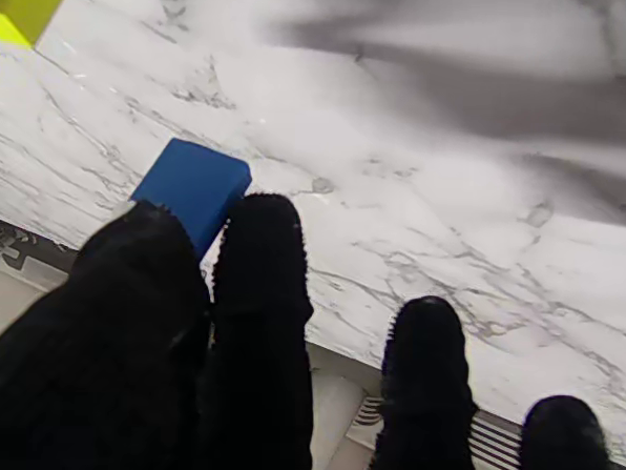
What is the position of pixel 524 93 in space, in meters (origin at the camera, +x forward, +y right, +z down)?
(0.121, 0.041, -0.027)

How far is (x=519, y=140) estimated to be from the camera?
135 mm

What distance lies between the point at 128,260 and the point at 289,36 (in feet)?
0.238

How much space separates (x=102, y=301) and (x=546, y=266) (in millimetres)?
151

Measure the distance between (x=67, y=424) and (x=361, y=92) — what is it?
0.351ft

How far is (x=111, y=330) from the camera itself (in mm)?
72

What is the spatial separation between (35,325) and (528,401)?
0.361 metres

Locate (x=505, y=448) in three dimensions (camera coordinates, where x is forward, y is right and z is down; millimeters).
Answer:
(484, 159, 179)

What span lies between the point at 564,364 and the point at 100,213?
32.4cm

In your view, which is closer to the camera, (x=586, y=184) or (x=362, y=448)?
(x=586, y=184)

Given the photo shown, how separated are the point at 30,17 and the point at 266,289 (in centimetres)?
6.0

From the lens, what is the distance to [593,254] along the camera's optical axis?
0.550 feet

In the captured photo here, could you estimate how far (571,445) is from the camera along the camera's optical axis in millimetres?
133

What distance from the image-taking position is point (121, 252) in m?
0.086

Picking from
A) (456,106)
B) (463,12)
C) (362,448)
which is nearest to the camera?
(463,12)

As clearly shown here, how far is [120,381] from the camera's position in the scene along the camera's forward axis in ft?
0.217

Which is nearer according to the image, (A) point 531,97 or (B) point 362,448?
(A) point 531,97

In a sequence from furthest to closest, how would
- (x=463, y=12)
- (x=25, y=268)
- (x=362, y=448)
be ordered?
(x=25, y=268), (x=362, y=448), (x=463, y=12)

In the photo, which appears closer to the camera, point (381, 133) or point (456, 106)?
point (456, 106)

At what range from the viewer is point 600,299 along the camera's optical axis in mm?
191

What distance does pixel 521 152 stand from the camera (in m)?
0.140

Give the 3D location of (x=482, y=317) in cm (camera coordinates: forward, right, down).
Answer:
(26.1, 7.4, 3.7)

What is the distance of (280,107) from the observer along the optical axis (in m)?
0.166
